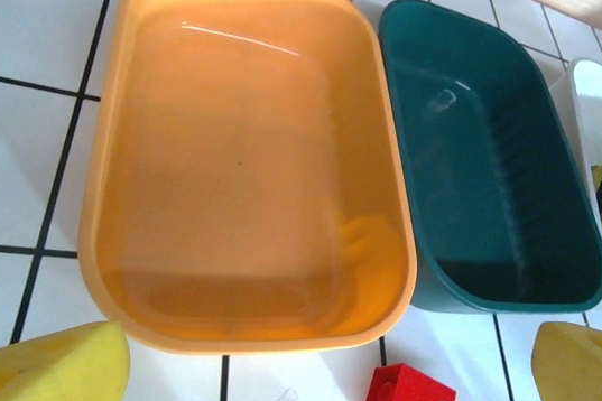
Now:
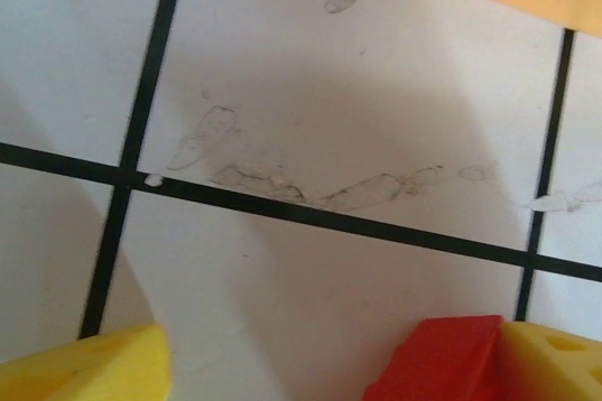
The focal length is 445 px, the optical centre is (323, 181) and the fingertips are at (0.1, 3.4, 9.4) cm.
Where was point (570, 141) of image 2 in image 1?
[234, 390]
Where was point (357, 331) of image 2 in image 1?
out of view
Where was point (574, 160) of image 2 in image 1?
out of view
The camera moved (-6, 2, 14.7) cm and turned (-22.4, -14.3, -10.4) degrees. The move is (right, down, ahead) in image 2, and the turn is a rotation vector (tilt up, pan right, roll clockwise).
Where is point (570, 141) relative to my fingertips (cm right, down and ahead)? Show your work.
Match in image 1: (234, 390)
Lens distortion: small
Corrected for the turn = (234, 390) rotated by (22.4, 14.3, 10.4) degrees = (333, 193)
Shift in x = 333 − 570 = -237 px
Pixels from centre = 333 − 323 = 10 px
Depth = (focal length × move right − pixels from centre × move ahead) / shift = (445 × (-6) − 10 × 14.7) / (-237) = (-2670 − 147) / (-237) = -2817 / (-237) = 11.9 cm
Right of the camera = (x − centre x) × depth / focal length = (570 − 323) × 11.9 / 445 = 6.6 cm
Down from the camera = (y − centre y) × depth / focal length = (141 − 181) × 11.9 / 445 = -1.1 cm
From the fingertips = (right, down, depth) − fingertips = (6.6, -1.1, 11.9) − (0.1, 3.4, 9.4) = (6.5, -4.5, 2.5) cm
Is that point where the fingertips would close? no
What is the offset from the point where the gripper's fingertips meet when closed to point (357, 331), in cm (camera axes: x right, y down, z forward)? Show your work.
Match in image 1: out of view, so can't triangulate
Depth by eye ≈ 10.3 cm
Right of the camera = (x − centre x) × depth / focal length = (357 − 323) × 10.3 / 445 = 0.8 cm
Down from the camera = (y − centre y) × depth / focal length = (331 − 181) × 10.3 / 445 = 3.5 cm
From the fingertips = (right, down, depth) − fingertips = (0.8, 3.5, 10.3) − (0.1, 3.4, 9.4) = (0.7, 0.1, 0.9) cm
Is that point where the fingertips would close? maybe
